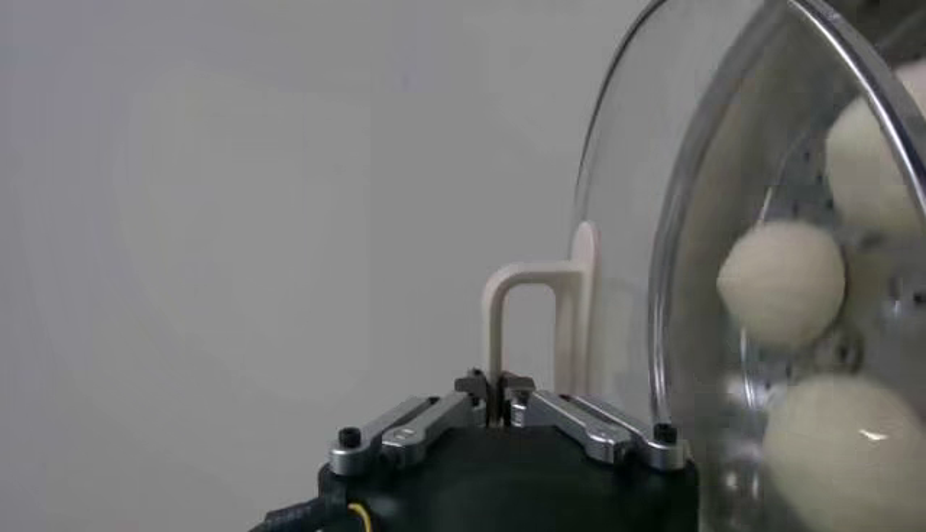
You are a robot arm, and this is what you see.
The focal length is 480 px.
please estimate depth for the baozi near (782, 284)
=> Roughly 10.7 inches
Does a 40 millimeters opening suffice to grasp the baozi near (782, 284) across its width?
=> No
